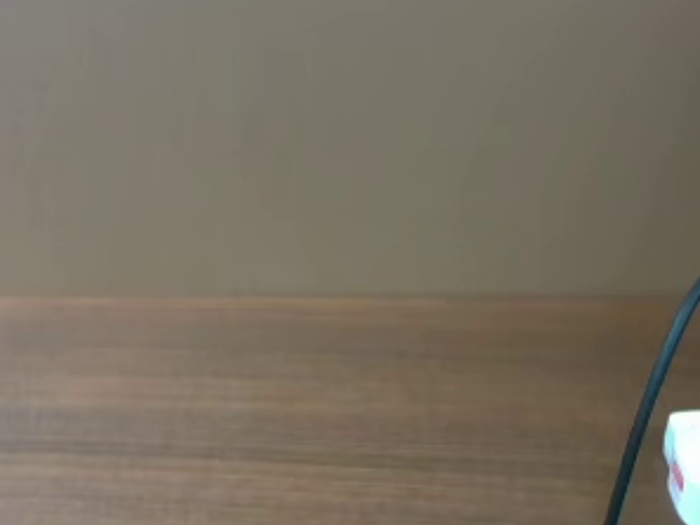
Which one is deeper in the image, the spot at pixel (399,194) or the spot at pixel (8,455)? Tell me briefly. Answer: The farther one is the spot at pixel (399,194).
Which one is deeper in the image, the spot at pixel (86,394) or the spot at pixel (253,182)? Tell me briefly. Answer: The farther one is the spot at pixel (253,182).
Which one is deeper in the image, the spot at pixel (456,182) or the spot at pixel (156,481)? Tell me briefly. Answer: The farther one is the spot at pixel (456,182).
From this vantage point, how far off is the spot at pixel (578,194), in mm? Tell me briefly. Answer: That's 602 millimetres.
